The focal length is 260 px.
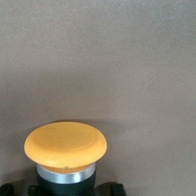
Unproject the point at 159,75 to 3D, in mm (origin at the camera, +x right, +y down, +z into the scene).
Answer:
(32, -12, 141)

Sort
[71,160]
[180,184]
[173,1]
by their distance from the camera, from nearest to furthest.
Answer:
1. [71,160]
2. [173,1]
3. [180,184]

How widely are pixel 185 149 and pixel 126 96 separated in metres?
0.048

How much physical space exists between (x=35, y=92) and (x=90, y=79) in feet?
0.097

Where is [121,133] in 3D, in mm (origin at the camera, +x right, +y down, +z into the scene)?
(13, 20, 146)

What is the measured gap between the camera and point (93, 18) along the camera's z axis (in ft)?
0.423

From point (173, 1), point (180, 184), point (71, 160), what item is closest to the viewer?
point (71, 160)

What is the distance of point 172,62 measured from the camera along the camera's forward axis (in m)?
0.140

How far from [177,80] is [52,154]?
3.01 inches

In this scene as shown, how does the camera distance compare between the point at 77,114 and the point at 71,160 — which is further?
the point at 77,114

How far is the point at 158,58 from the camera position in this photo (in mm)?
138

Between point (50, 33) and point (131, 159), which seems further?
point (131, 159)

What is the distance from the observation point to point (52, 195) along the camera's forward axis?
4.71 inches

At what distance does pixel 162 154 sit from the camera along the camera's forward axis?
15.3cm

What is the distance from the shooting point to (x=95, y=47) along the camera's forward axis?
13.3 cm

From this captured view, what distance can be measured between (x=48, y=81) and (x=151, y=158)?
0.073m

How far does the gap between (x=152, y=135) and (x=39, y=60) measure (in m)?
0.074

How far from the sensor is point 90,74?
0.136 metres

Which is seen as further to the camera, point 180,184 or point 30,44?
point 180,184

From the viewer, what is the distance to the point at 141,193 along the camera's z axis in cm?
15.8

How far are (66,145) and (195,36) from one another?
8.5 centimetres

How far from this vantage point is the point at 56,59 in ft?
0.432

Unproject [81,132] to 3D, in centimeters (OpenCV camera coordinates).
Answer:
(-0.8, 1.6, 12.6)
